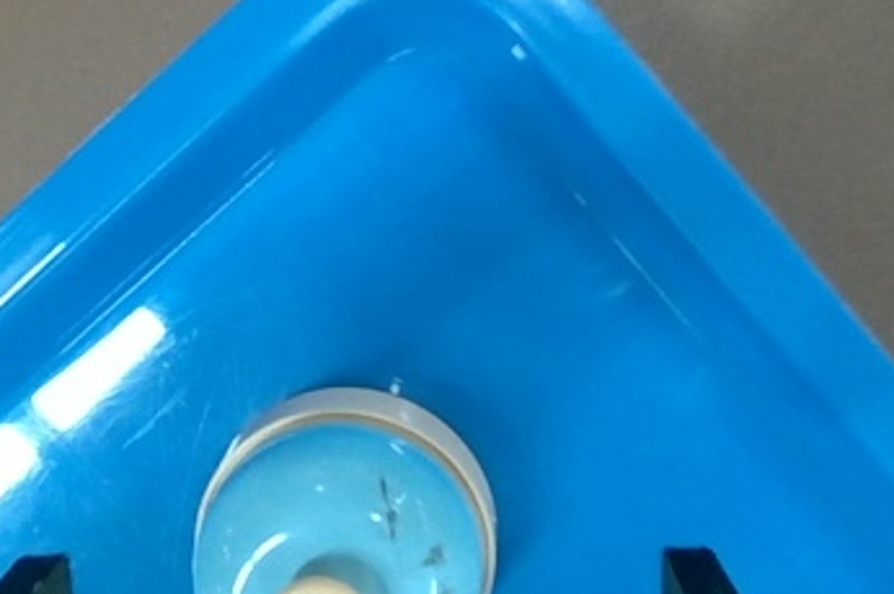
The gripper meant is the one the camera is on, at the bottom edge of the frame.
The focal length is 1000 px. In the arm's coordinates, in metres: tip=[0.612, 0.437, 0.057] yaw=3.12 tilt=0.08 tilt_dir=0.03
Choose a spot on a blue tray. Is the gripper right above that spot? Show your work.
Blue tray: at (406, 176)
Spot straight below the gripper: (384, 507)
Gap right in the image ≈ 0.002 m
Gap up in the image ≈ 0.060 m
Image right, in the arm's axes = (cos(yaw), sin(yaw)) = (cos(3.12), sin(3.12)) = (-1.000, 0.022)
Image up, in the arm's axes = (-sin(yaw), cos(yaw)) = (-0.022, -1.000)
Move = gap right · image right + gap up · image up = 0.002 · (-1.000, 0.022) + 0.060 · (-0.022, -1.000) = (-0.003, -0.060) m
New position = tip + move = (0.612, 0.437) + (-0.003, -0.060) = (0.609, 0.377) m
Length of the move = √((-0.003)² + (-0.060)²) = 0.060 m
Lined up (within 0.02 m)? 0.060 ≥ 0.02, so no
